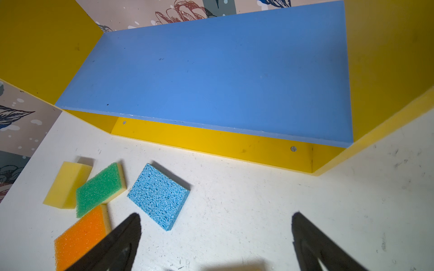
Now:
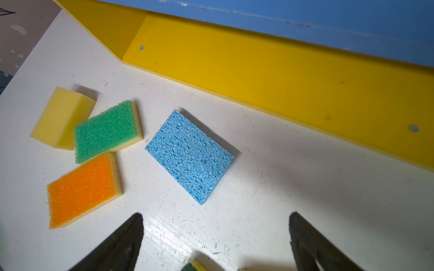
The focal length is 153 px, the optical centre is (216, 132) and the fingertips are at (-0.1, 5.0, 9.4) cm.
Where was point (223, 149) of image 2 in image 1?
[180, 185]
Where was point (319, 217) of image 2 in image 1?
[247, 223]
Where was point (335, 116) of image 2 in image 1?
[248, 149]
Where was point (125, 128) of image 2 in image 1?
[113, 183]
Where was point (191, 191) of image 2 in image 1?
[159, 222]
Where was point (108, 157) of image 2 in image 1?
[100, 207]
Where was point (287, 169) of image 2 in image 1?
[224, 192]
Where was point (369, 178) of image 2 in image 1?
[275, 188]
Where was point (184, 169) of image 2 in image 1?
[154, 206]
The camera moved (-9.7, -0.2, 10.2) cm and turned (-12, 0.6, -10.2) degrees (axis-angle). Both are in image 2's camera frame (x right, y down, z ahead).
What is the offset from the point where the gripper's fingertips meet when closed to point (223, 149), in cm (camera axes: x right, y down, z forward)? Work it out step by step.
In image 1: (180, 185)
Lens distortion: small
With the camera's turn undone = (180, 185) rotated by (12, -0.6, 10.2) degrees = (174, 144)
Disparity in x = 174 - 223 = -49 px
Pixels from centre = 174 - 216 = -42 px
Depth = (focal length × move right - pixels from centre × move ahead) / disparity = (153 × (-9.7) - (-42) × 10.2) / (-49) = (-1484.1 - (-428.4)) / (-49) = -1055.7 / (-49) = 21.5 cm
Right of the camera ≈ 1.0 cm
Down from the camera ≈ 2.1 cm
From the fingertips = (right, down, depth) - fingertips = (1.0, 2.1, 21.5) - (-0.1, 5.0, 9.4) = (1.1, -2.9, 12.1) cm
Is that point where the fingertips would close? no
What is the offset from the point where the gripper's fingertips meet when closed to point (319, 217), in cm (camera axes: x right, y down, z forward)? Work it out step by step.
In image 1: (247, 223)
Lens distortion: small
With the camera's turn undone = (247, 223) rotated by (12, -0.6, 10.2) degrees = (230, 187)
Disparity in x = 230 - 319 = -89 px
Pixels from centre = 230 - 216 = 14 px
Depth = (focal length × move right - pixels from centre × move ahead) / disparity = (153 × (-9.7) - 14 × 10.2) / (-89) = (-1484.1 - 142.8) / (-89) = -1626.9 / (-89) = 18.3 cm
Right of the camera ≈ 12.4 cm
Down from the camera ≈ 9.5 cm
From the fingertips = (right, down, depth) - fingertips = (12.4, 9.5, 18.3) - (-0.1, 5.0, 9.4) = (12.5, 4.5, 8.9) cm
Is that point where the fingertips would close? no
